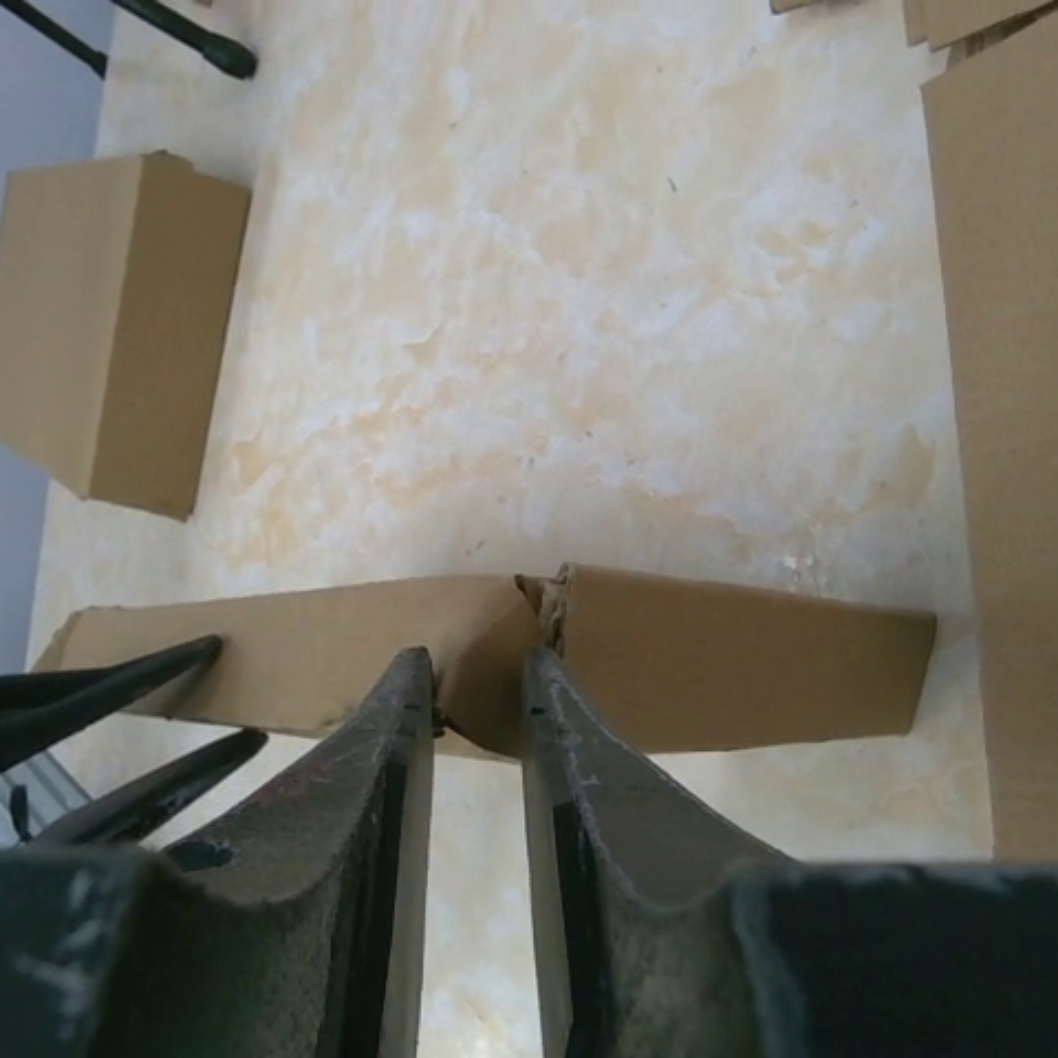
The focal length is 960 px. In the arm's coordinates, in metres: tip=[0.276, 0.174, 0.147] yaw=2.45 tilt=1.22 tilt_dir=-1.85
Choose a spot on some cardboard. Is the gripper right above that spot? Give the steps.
Cardboard: pixel (719, 666)
Where the gripper would land: (484, 666)
Offset right in the picture ≈ 0.007 m
Offset up in the picture ≈ 0.001 m
Picture right, in the arm's axes = (cos(yaw), sin(yaw)) = (cos(2.45), sin(2.45)) = (-0.770, 0.638)
Picture up, in the arm's axes = (-sin(yaw), cos(yaw)) = (-0.638, -0.770)
Move = offset right × picture right + offset up × picture up = 0.007 × (-0.770, 0.638) + 0.001 × (-0.638, -0.770) = (-0.006, 0.004) m
New position = tip + move = (0.276, 0.174) + (-0.006, 0.004) = (0.270, 0.178) m
Distance to move = √((-0.006)² + 0.004²) = 0.007 m
Lined up (within 0.02 m)? 0.007 < 0.02, so yes
